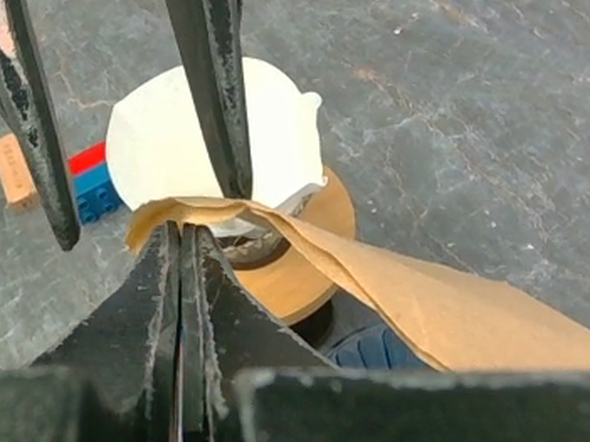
Going by depth from the camera, is point 397,409 the nearer one relative to point 224,172? True or false? Answer: true
Which one's further back, point 219,336 or point 261,84? Answer: point 261,84
Tell me which of point 387,101 and point 352,357 sits nearer to the lens. Answer: point 352,357
Estimate how far from the lens point 375,57 is. Answer in inches. Digits only. Answer: 23.7
Report the point-to-point distance between point 261,84 and point 387,101. Answer in inches. Digits only. Answer: 9.2
Between point 219,336 and point 224,172, how far is it (inches)? Digits only. Answer: 2.5
Find the distance between point 352,357 and point 375,57. Answer in inches. Digits only. Answer: 15.4
